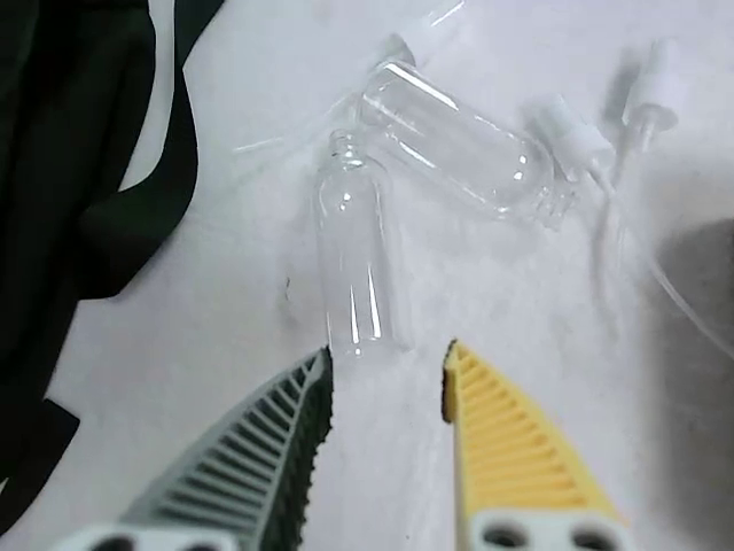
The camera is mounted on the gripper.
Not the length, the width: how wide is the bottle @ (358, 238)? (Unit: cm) It's about 4.3 centimetres across.
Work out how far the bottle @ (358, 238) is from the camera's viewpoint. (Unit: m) About 0.267 metres from the camera.
